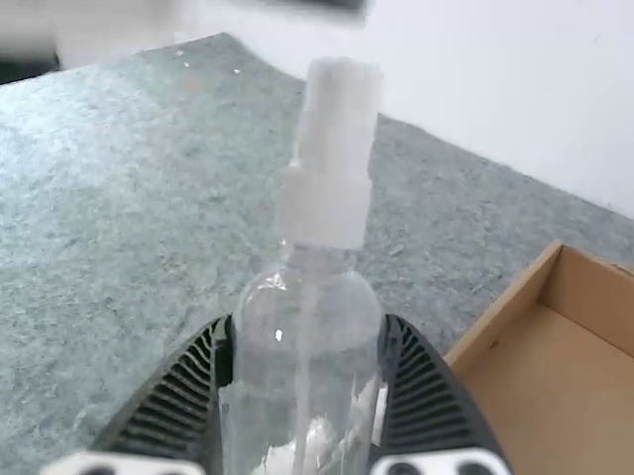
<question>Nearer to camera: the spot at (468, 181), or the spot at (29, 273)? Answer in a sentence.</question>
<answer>The spot at (29, 273) is closest.</answer>
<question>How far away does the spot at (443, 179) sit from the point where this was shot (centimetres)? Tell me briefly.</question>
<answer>Roughly 44.0 cm.</answer>
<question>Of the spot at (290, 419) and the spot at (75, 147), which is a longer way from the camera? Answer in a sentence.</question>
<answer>The spot at (75, 147) is further.</answer>
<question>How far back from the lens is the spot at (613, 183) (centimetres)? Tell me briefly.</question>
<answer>Approximately 45.8 cm.</answer>
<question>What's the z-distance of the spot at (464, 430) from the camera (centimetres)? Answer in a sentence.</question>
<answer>I'd estimate 8.5 cm.</answer>
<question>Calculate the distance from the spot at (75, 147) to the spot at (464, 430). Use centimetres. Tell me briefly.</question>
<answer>Around 40.0 cm.</answer>
